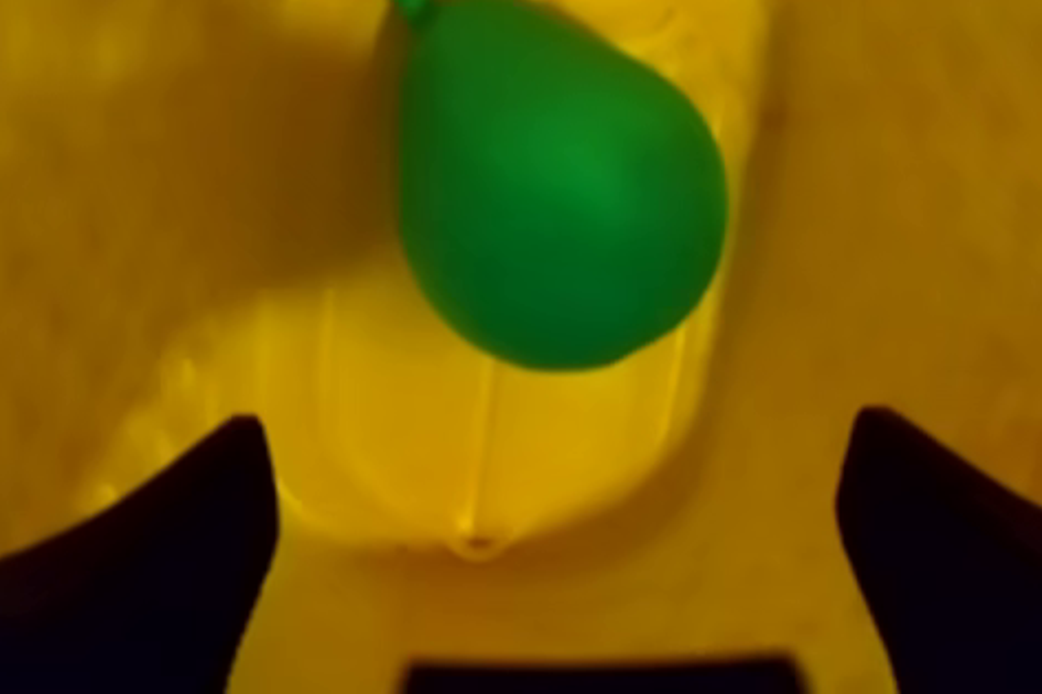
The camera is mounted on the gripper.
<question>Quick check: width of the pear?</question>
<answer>5.9 cm</answer>
